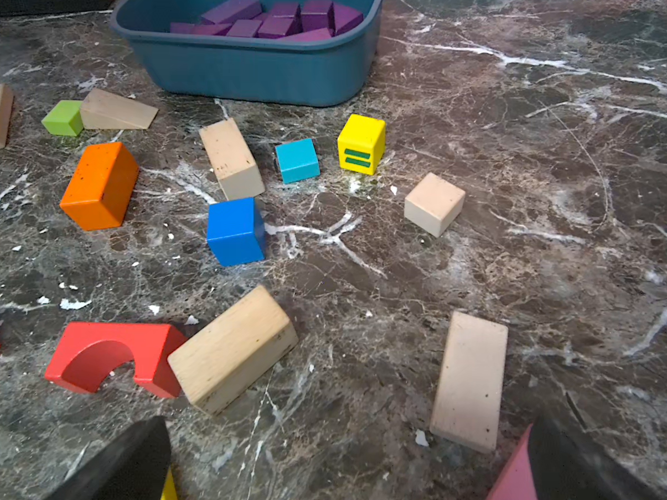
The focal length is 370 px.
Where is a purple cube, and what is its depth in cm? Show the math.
Pixel: (242, 7)
Opposite edges: (201, 17), (259, 2)
Span in the image = √((259 − 201)² + (17 − 2)²) = 60 px
Actual span ≈ 6.4 cm
Distance = focal length × actual span / span in the image = 370 × 6.4 / 60 = 39.5 cm
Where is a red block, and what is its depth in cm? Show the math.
Pixel: (98, 346)
Opposite edges: (53, 354), (166, 360)
Span in the image = √((166 − 53)² + (360 − 354)²) = 113 px
Actual span ≈ 6.3 cm
Distance = focal length × actual span / span in the image = 370 × 6.3 / 113 = 20.6 cm
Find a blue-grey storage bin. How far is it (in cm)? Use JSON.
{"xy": [253, 69], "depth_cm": 32.0}
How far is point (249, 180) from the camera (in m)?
0.275
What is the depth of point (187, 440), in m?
0.197
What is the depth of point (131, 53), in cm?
42.9
